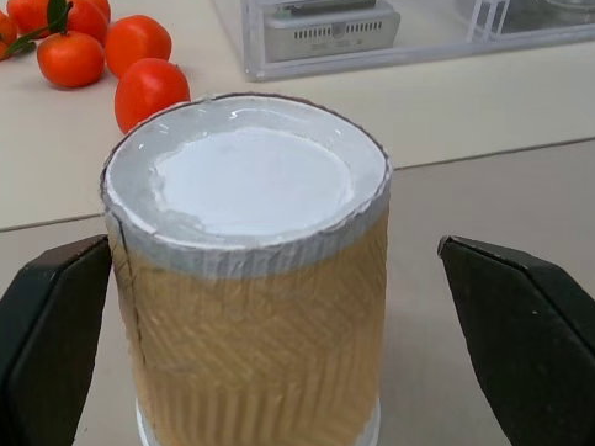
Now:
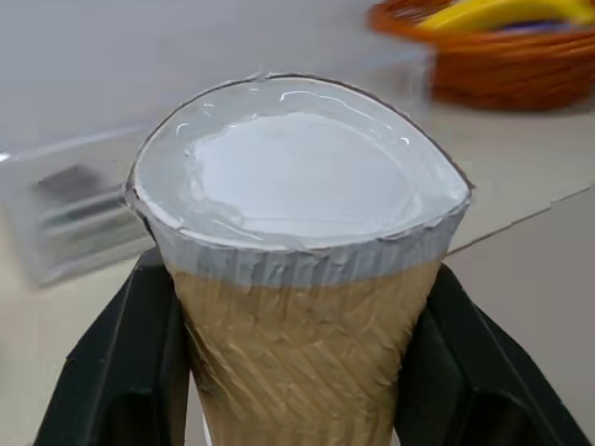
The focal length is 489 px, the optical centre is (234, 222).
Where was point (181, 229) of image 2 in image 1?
moved
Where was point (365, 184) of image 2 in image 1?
moved
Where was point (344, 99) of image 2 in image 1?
moved
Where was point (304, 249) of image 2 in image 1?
moved
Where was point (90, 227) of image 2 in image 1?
[314, 28]
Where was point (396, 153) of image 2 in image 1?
moved
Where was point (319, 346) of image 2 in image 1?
moved
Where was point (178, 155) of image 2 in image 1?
moved
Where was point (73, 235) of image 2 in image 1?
[296, 33]
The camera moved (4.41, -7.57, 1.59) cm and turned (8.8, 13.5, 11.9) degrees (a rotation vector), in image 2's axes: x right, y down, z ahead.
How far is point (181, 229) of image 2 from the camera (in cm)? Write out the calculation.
In image 1: it moved, so can't triangulate
Depth ≈ 6.3 cm
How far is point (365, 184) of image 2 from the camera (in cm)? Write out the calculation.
In image 1: it moved, so can't triangulate
Depth ≈ 7.2 cm
